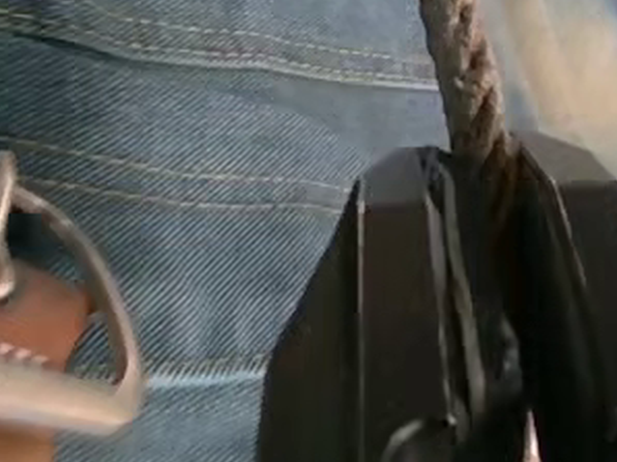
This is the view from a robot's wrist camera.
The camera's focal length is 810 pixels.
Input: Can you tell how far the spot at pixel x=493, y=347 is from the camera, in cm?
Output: Somewhere near 6.6 cm.
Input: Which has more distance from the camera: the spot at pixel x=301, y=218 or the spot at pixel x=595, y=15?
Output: The spot at pixel x=595, y=15 sits farther back.
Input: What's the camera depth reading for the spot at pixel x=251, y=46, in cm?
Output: About 18.4 cm from the camera.
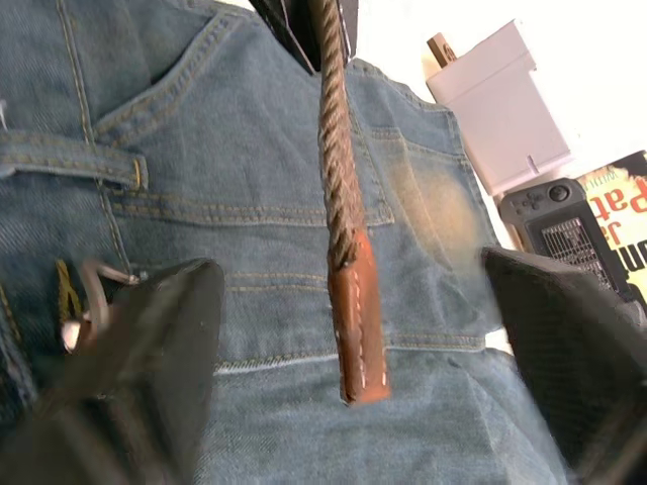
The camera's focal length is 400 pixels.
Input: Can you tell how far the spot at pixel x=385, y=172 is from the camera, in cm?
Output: Somewhere near 34.9 cm.
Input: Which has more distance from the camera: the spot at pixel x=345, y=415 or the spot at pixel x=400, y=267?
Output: The spot at pixel x=400, y=267 sits farther back.
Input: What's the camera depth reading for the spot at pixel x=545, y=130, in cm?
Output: About 47.9 cm from the camera.
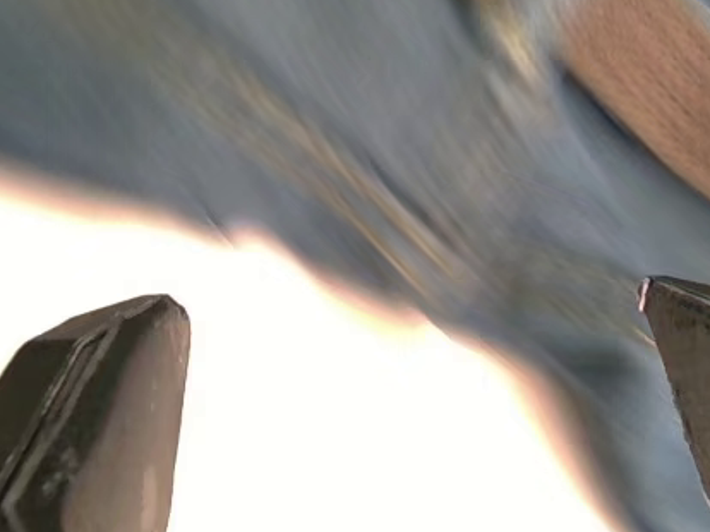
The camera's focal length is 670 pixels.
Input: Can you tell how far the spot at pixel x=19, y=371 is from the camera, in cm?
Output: Somewhere near 6.9 cm.
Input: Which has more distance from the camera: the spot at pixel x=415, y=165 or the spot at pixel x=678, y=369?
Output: The spot at pixel x=415, y=165 sits farther back.
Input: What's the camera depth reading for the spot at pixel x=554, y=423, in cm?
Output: About 16.0 cm from the camera.
